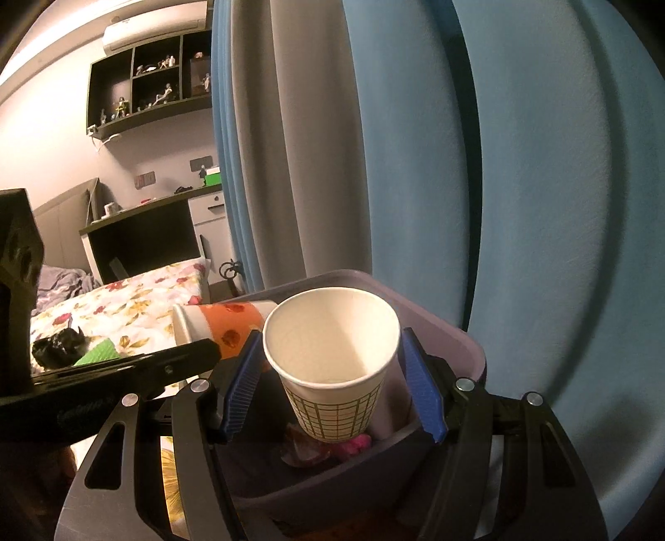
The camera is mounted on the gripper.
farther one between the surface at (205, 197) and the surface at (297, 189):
the surface at (205, 197)
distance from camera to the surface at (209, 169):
162.9 centimeters
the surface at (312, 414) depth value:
11.7 centimeters
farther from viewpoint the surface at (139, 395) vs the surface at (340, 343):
the surface at (340, 343)
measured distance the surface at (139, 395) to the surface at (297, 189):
32.6 centimeters
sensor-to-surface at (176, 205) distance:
120.3 centimeters
